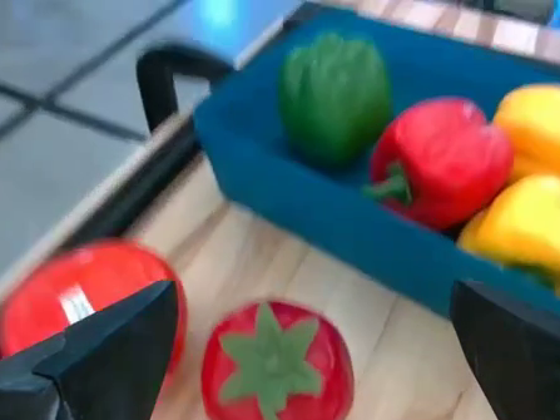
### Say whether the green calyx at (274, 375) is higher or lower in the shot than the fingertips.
Lower

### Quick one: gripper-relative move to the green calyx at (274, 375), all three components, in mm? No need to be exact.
Left 11 mm, then down 48 mm, then forward 27 mm

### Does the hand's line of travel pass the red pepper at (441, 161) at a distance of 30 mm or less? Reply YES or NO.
NO

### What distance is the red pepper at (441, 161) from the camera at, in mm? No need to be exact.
Approximately 221 mm

